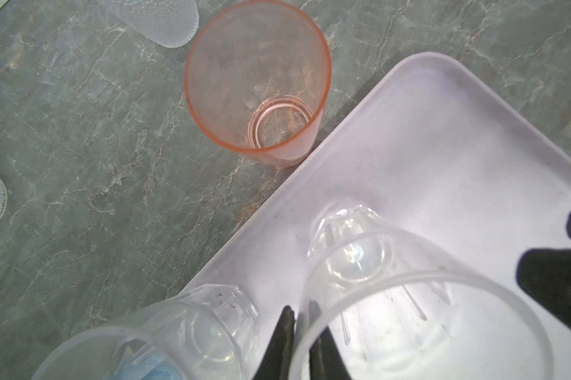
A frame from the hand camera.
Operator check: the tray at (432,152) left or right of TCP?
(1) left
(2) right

(2) right

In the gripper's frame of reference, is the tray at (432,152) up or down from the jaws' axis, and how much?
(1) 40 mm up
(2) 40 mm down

(1) 40 mm up

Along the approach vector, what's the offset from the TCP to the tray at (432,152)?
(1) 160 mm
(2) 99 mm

(2) 99 mm

